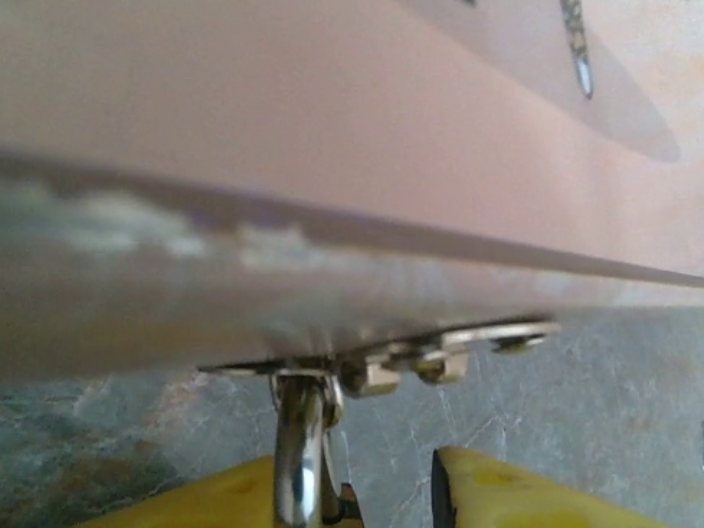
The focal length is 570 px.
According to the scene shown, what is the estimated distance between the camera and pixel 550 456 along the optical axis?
221mm

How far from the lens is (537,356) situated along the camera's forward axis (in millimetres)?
227

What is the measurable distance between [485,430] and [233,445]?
0.336 ft

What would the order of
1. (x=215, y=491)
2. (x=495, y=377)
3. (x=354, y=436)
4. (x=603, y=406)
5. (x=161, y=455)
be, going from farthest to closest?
(x=603, y=406) > (x=495, y=377) > (x=354, y=436) > (x=161, y=455) > (x=215, y=491)

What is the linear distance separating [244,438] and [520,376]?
12.9cm

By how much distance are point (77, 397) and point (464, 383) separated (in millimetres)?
122

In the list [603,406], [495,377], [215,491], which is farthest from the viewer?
[603,406]

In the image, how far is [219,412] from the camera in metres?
0.114

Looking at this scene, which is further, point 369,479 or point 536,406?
point 536,406

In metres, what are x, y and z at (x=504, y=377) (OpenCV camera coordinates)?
(0.055, 0.041, 0.204)

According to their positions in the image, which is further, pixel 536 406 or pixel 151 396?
pixel 536 406

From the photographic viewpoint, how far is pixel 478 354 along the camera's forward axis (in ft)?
0.632

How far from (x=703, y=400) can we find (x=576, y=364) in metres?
0.258

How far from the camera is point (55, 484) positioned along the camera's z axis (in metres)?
0.090

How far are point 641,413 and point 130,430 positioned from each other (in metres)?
0.301

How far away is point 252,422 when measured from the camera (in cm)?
12.0

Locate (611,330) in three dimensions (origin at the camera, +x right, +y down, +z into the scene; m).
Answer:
(0.139, 0.035, 0.299)

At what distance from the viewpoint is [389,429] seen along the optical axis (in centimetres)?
15.2

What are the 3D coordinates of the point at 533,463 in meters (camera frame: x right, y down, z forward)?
(0.068, 0.075, 0.209)

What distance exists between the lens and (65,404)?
93 millimetres

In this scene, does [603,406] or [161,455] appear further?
[603,406]

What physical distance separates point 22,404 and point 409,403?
3.94 inches

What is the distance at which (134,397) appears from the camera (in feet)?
0.334
